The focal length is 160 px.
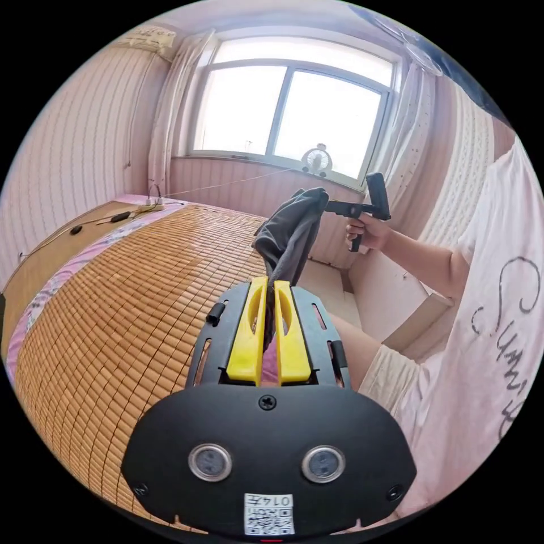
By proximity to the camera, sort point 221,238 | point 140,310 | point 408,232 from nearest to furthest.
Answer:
point 140,310
point 221,238
point 408,232

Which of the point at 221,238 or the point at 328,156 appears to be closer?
the point at 221,238

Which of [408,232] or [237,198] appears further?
[237,198]

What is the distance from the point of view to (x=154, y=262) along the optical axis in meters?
0.536

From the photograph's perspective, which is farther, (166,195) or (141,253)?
(166,195)

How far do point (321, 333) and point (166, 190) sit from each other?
2.265 metres

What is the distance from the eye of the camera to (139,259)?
0.526m

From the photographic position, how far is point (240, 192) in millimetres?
1596

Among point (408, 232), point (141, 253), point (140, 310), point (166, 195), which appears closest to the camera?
point (140, 310)

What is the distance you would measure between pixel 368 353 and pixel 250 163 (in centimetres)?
179.2

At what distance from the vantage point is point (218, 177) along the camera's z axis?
1.525 meters

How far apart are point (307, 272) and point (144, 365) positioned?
1688 millimetres

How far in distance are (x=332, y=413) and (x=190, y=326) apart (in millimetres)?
413

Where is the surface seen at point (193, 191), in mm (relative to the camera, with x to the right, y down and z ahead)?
(-998, -1056, 1650)

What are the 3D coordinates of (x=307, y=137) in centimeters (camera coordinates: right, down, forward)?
(35.0, -146.5, 127.0)

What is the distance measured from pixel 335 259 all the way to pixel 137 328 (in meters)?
1.921

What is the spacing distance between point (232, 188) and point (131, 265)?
4.758ft

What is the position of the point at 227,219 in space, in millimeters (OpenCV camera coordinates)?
(-310, -382, 983)

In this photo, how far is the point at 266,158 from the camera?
146.2 cm

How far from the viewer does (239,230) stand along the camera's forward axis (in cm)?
88.2

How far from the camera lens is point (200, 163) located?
1441mm

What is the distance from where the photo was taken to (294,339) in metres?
0.076

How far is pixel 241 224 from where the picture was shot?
3.122 feet
